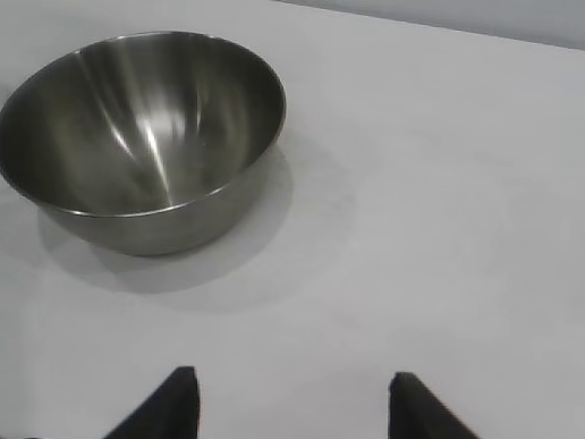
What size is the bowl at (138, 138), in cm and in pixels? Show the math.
Physical size ≈ 15.1 cm
Opposite edges: (9, 98), (266, 174)
Apparent size = sqrt((266 - 9)^2 + (174 - 98)^2) = 268 px
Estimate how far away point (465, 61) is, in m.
0.453
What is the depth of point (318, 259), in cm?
32.9
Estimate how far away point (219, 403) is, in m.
0.275
